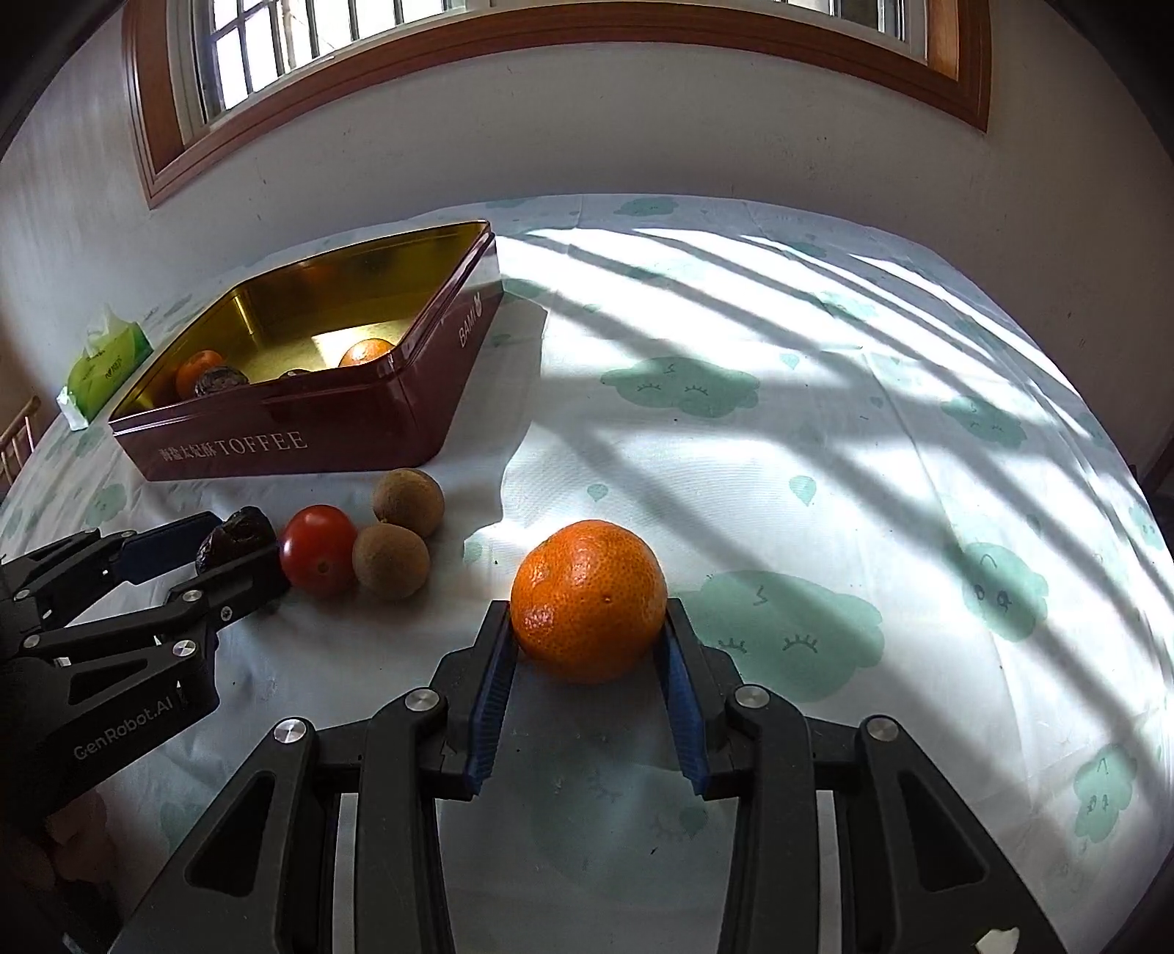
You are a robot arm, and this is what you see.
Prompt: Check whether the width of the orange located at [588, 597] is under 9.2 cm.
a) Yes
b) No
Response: a

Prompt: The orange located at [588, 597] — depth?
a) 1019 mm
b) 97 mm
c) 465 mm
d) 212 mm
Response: b

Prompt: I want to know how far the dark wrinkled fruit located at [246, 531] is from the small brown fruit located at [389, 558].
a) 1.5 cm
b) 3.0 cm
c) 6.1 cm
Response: c

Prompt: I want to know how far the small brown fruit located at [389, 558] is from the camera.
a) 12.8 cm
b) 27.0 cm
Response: a

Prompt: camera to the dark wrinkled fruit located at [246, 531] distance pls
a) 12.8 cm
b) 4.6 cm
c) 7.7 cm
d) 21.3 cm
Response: a

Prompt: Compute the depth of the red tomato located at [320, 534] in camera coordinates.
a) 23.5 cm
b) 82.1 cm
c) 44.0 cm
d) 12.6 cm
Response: d

